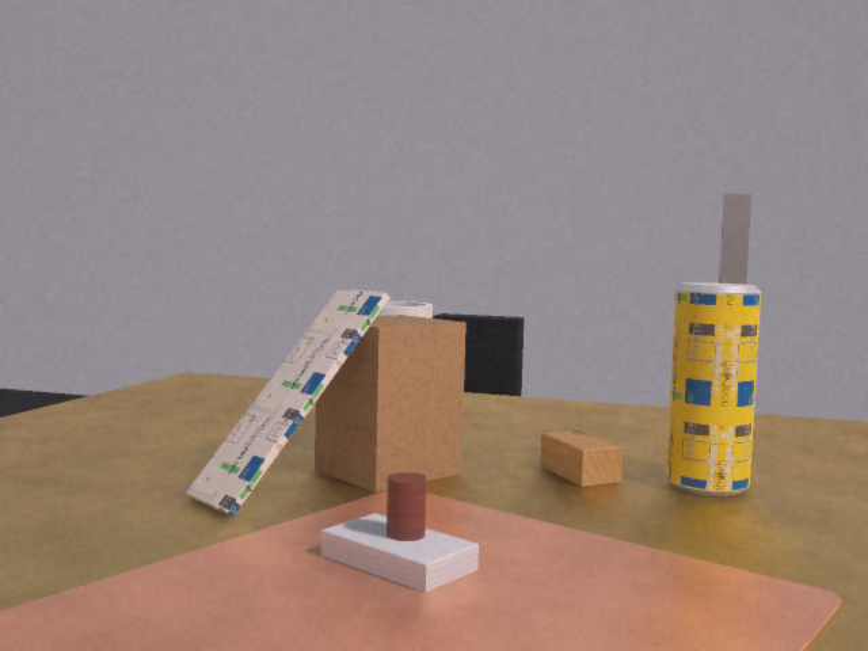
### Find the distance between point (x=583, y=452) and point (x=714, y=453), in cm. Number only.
8

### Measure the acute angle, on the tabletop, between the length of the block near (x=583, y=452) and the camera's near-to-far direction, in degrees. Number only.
23

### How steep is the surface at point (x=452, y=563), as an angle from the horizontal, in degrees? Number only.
89

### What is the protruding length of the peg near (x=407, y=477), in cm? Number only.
3

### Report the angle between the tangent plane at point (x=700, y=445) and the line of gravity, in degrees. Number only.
0

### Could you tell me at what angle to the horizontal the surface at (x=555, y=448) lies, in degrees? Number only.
89

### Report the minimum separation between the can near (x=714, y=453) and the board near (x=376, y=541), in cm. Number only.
20

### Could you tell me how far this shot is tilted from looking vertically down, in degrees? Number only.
85

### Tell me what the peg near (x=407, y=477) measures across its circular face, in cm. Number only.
2

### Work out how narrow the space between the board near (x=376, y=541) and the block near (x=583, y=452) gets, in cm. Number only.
17

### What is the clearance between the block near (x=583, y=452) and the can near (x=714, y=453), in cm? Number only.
3

